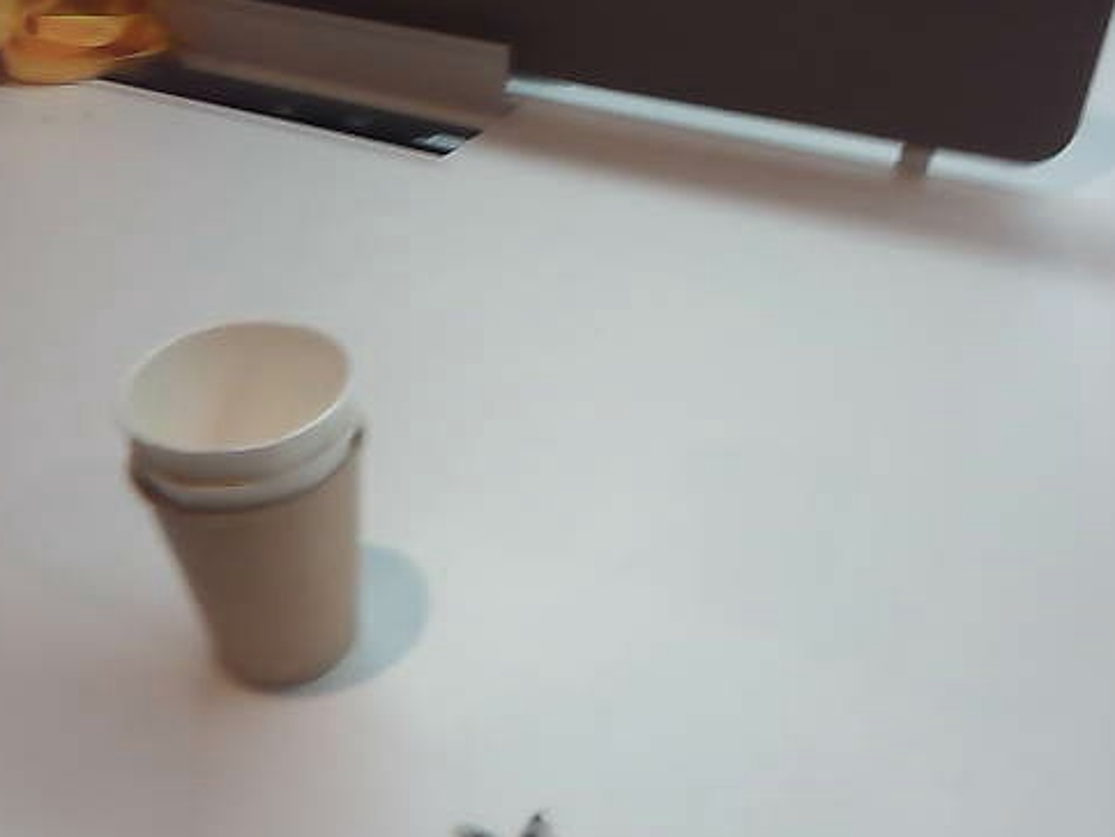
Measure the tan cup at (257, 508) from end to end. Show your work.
Real span ≈ 13.1 cm
Opposite edges: (222, 329), (293, 684)
Apparent span = sqrt((293 - 222)^2 + (684 - 329)^2) = 362 px
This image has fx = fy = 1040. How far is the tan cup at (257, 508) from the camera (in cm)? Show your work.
Distance = focal length * real span / apparent span = 1040 * 13.1 / 362 = 37.6 cm
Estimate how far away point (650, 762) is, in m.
0.36
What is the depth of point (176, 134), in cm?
80.1
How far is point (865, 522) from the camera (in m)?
0.47
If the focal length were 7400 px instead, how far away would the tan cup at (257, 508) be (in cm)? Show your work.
Distance = focal length * real span / apparent span = 7400 * 13.1 / 362 = 267.8 cm
